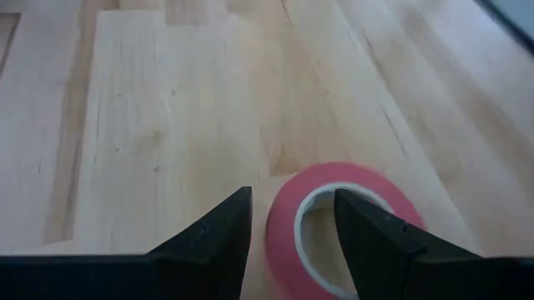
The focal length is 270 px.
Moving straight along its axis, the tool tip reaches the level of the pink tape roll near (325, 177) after 0.7 centimeters.
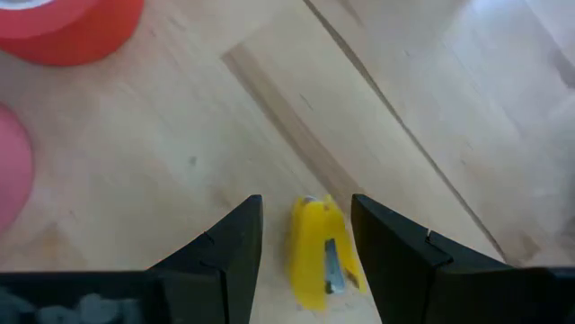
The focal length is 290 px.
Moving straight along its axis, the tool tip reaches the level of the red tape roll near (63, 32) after 0.5 centimeters.
